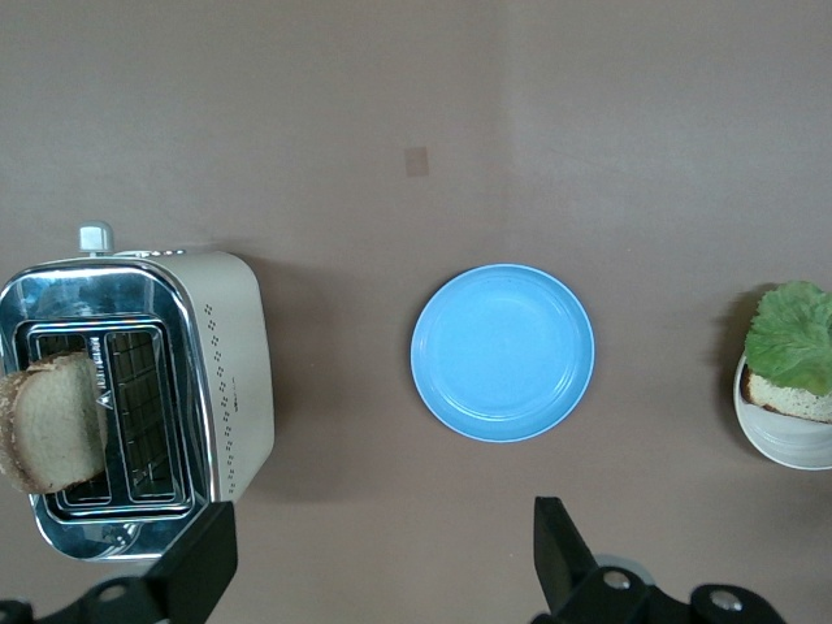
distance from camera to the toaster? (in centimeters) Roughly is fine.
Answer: 38
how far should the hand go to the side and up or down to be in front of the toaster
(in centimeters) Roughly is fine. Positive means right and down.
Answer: (-18, -4)
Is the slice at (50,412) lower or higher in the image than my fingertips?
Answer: higher
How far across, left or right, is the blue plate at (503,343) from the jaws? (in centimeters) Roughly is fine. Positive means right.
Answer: 10
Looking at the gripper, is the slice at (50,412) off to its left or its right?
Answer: left
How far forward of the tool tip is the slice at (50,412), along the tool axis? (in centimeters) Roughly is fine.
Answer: 20
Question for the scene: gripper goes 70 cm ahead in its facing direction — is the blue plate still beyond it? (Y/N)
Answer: N
